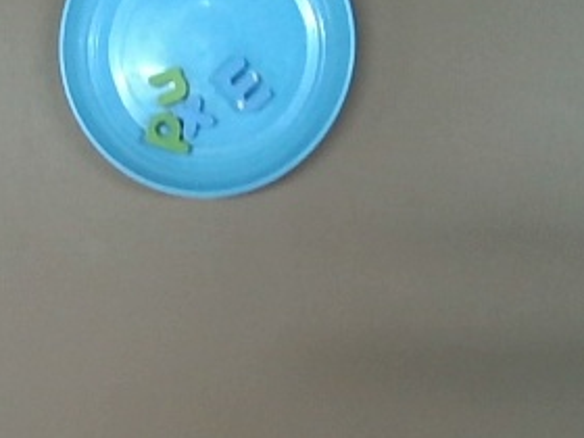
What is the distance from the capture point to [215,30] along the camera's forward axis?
0.57 metres

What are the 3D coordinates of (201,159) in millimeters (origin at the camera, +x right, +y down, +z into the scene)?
(-65, -41, 571)

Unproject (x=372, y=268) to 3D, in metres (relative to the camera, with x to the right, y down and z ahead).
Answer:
(0.056, 0.036, 0.594)

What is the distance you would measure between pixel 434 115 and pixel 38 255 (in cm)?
30.0

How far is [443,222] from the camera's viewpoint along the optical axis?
1.950 ft

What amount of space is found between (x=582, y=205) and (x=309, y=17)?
0.23 meters

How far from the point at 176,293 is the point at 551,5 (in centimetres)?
32.3

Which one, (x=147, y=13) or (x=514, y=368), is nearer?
(x=147, y=13)

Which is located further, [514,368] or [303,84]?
[514,368]

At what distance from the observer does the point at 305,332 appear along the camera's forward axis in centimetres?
59.5

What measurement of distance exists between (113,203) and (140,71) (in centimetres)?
9.5

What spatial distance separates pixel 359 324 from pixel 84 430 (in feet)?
0.73

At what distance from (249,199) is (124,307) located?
122 mm

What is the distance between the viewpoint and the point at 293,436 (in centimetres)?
60.1

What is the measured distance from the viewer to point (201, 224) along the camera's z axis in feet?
1.92

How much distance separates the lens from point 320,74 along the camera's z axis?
0.56 m

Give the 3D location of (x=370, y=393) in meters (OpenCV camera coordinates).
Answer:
(0.056, 0.129, 0.602)

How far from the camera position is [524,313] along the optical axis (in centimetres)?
60.4

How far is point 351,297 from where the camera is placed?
595mm

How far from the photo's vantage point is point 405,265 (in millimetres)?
596
